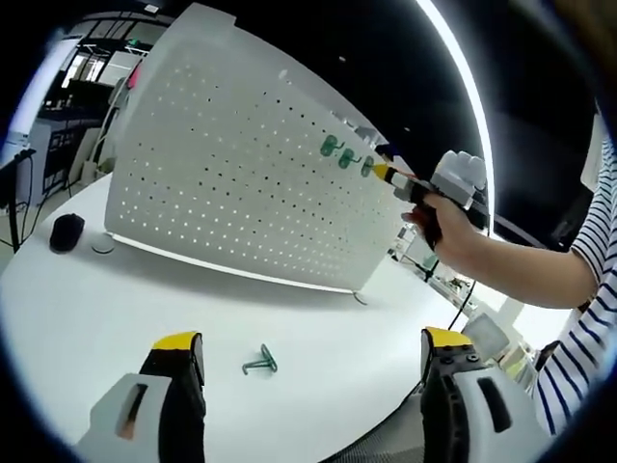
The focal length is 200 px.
I need to know: is the loose green hook @ (262, 364) nearer the camera than the white perforated mounting plate @ (222, 183) is? Write 1 for yes and 0 for no. 1
In this image, which is closer: the spot at pixel (228, 351) or the spot at pixel (443, 347)? Reply in plain English. The spot at pixel (443, 347) is in front.
Seen from the camera, which is farther off, the spot at pixel (204, 247) or the spot at pixel (166, 161)? Reply in plain English. The spot at pixel (204, 247), I'd say.
Guess how far the spot at pixel (457, 363) is from the lens. Reply in plain English. It's about 6.1 centimeters away.
